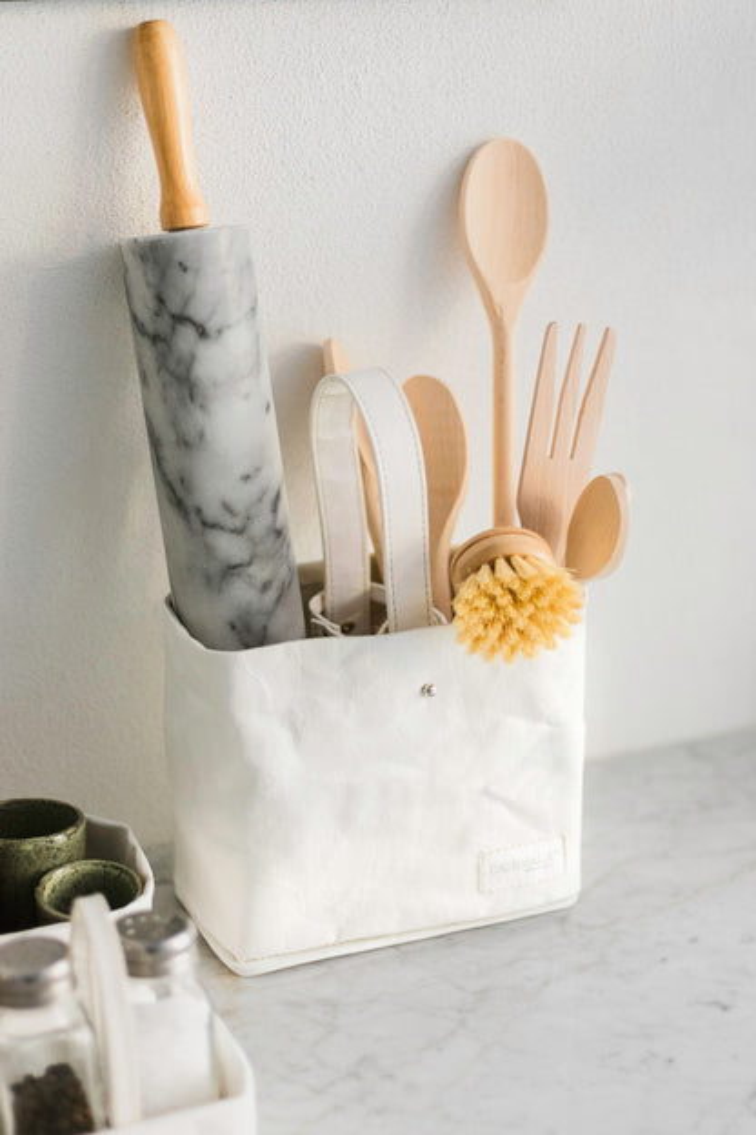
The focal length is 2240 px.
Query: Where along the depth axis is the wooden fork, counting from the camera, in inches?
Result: 41.2 inches
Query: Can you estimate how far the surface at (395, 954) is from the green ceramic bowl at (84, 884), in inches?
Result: 6.0 inches
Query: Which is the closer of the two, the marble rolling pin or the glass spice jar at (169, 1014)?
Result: The glass spice jar
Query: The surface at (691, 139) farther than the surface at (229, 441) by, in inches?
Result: 6.0 inches
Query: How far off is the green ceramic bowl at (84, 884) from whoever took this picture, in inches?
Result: 38.4 inches
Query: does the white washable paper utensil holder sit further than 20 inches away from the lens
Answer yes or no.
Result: Yes
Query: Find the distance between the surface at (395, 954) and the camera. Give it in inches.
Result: 40.8 inches
